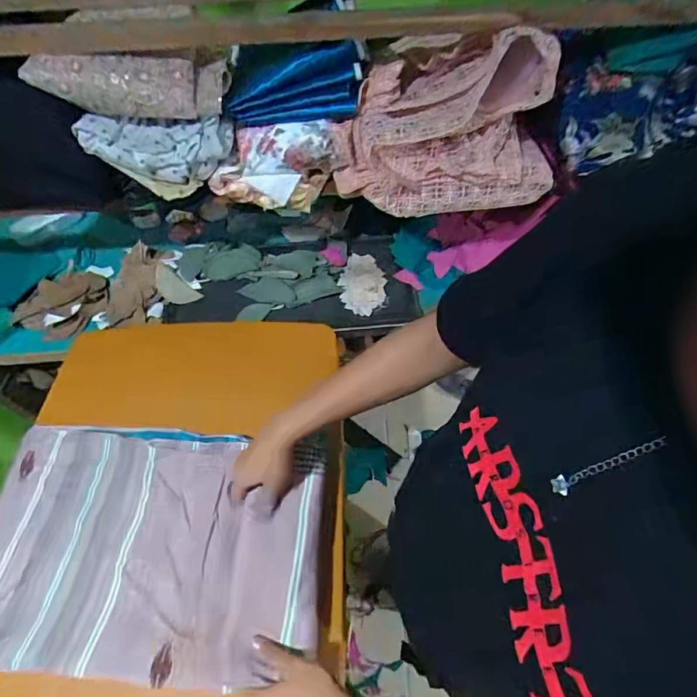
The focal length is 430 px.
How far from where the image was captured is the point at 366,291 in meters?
0.89

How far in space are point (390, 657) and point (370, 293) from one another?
0.91 m

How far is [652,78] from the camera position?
0.59m

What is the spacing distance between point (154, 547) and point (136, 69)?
613mm

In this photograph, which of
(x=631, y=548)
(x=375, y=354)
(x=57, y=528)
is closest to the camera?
(x=631, y=548)

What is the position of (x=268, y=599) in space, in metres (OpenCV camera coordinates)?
(-0.102, 0.318, 0.541)

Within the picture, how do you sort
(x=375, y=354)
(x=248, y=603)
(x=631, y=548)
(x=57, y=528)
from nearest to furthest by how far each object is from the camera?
1. (x=631, y=548)
2. (x=375, y=354)
3. (x=248, y=603)
4. (x=57, y=528)

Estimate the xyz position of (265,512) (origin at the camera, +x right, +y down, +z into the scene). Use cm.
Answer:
(-10.1, 19.9, 51.8)

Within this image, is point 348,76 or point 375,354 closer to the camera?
point 375,354

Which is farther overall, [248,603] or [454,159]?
[454,159]

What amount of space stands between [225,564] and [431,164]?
632 millimetres

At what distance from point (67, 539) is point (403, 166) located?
71.1cm

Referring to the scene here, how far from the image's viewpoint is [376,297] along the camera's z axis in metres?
0.89

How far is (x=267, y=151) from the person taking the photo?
0.65 meters

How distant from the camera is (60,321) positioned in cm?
85.8

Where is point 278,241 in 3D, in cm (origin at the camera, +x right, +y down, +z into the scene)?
(-16.0, -24.4, 97.7)

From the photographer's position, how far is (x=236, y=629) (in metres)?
0.52

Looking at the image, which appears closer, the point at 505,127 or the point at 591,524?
the point at 591,524

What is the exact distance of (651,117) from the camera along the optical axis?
590 mm

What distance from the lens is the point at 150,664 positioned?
1.614 ft

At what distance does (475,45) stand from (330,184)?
281 millimetres

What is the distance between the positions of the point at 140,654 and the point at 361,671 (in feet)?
2.50

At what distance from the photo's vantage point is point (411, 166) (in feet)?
2.10
